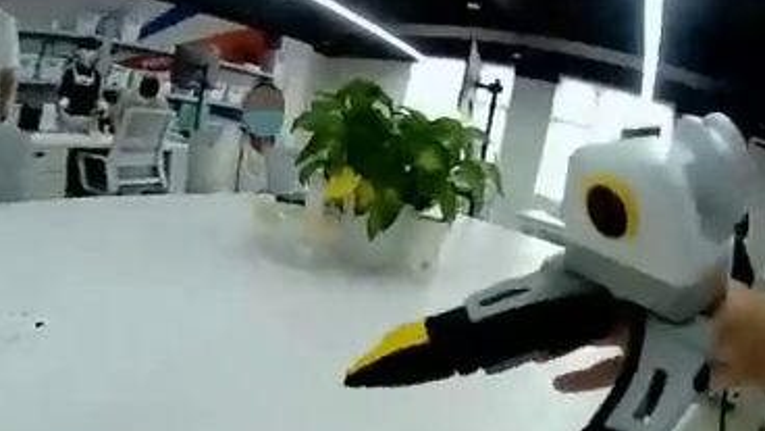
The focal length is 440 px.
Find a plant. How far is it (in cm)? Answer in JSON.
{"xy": [385, 157], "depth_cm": 69.2}
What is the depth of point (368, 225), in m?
0.71
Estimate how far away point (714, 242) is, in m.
0.13
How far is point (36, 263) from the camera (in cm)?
46.3
